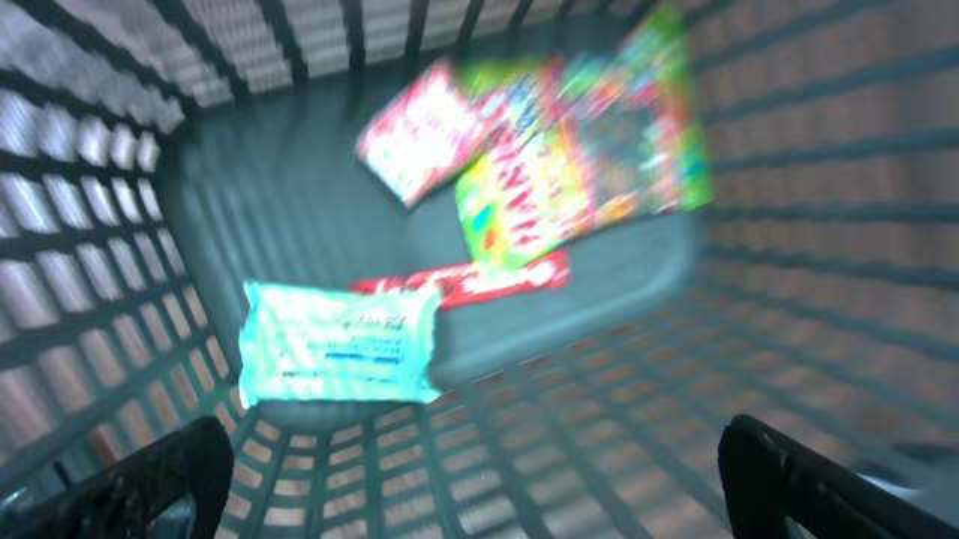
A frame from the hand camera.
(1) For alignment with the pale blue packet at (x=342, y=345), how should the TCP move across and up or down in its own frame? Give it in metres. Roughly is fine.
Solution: 0.09 metres left, then 0.11 metres down
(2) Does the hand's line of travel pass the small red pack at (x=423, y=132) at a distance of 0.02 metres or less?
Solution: no
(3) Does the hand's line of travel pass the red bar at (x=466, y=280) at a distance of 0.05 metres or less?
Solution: no
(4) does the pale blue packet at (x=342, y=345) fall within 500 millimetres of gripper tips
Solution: yes
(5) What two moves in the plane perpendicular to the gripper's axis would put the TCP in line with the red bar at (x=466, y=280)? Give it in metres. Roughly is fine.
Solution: 0.01 metres left, then 0.08 metres down
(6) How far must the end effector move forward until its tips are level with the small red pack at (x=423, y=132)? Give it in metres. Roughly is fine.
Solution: 0.24 metres
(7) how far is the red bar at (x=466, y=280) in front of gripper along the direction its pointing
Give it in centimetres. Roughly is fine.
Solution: 23 centimetres
